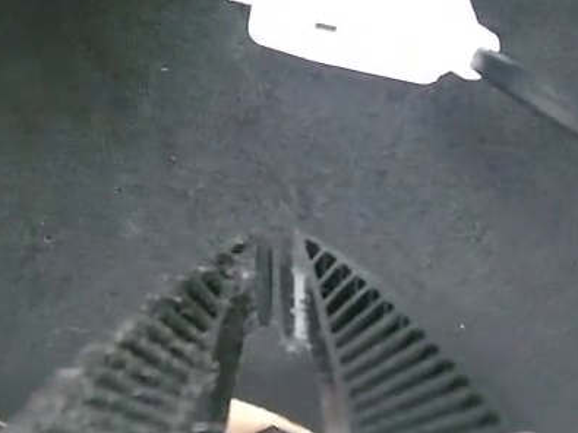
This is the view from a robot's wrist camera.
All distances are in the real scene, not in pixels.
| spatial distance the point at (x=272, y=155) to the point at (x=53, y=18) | 70 mm |
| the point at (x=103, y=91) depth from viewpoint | 187 mm |
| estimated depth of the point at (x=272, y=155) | 193 mm |
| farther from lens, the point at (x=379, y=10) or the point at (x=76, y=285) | The point at (x=76, y=285) |
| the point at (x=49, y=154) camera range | 196 mm |
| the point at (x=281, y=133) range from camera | 190 mm |
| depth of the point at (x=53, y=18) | 179 mm |
